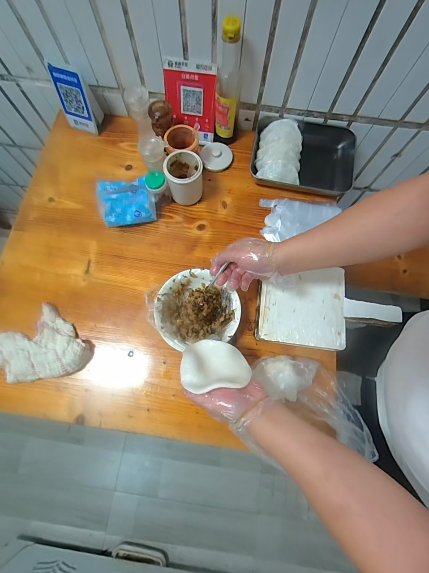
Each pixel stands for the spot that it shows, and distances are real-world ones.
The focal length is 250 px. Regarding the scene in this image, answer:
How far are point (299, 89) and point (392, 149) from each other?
332 mm

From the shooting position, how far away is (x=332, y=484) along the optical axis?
11.26 inches

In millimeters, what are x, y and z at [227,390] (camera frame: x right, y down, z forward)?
(19, 157, 382)

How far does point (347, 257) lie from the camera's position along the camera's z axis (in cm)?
38.5

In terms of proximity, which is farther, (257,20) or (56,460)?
(56,460)

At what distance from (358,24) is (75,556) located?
5.708ft

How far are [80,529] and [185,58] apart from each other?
1.596m

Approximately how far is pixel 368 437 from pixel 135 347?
0.481 m

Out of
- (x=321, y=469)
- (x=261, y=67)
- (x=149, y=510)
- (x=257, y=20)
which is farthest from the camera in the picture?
(x=149, y=510)

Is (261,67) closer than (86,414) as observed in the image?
No

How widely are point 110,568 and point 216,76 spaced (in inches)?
61.42

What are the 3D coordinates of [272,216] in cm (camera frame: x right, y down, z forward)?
(14.2, -16.9, 61.8)

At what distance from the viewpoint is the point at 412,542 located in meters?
0.235

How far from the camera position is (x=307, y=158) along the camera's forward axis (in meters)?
0.722

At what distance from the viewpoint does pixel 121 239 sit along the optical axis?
24.36 inches

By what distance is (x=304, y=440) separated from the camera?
32.2 centimetres

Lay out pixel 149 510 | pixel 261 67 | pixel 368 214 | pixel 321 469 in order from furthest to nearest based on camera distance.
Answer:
pixel 149 510
pixel 261 67
pixel 368 214
pixel 321 469

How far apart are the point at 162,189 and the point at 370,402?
2.098ft

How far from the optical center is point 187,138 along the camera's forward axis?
0.628m

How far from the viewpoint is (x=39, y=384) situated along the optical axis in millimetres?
525

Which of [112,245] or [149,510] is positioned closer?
[112,245]

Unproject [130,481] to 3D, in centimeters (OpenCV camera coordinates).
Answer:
(-35.5, 82.4, 107.4)

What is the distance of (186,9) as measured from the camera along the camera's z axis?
48.4 cm
